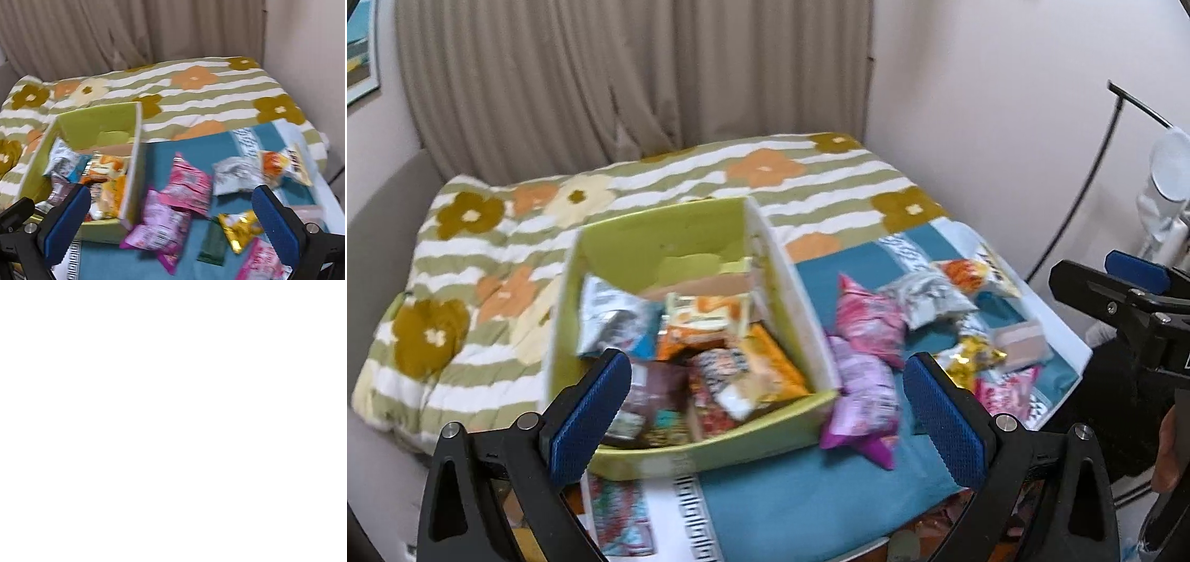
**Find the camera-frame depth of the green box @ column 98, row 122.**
Roughly 527 mm

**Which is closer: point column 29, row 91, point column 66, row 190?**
Point column 66, row 190

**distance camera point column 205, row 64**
Roughly 1237 mm

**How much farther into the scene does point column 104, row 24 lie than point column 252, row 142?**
Roughly 663 mm

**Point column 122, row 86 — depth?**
Roughly 1165 mm

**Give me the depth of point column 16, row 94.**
Roughly 1000 mm

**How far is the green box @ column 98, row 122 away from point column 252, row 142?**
Roughly 439 mm

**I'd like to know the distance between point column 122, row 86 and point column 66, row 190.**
Roughly 936 mm

